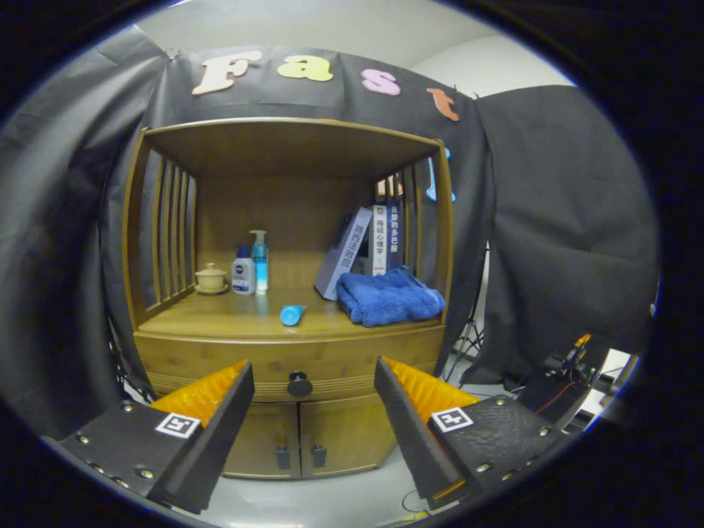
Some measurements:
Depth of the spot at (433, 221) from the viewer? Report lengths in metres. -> Roughly 0.910 metres from the viewpoint.
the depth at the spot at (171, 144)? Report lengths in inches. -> Roughly 11.6 inches.
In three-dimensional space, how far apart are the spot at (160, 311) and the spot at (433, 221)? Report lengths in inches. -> About 37.0 inches, straight-line.
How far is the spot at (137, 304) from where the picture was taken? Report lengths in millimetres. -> It's roughly 264 millimetres from the lens.
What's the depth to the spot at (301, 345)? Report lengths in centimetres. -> 32.6 centimetres or so.
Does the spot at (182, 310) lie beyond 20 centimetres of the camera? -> yes
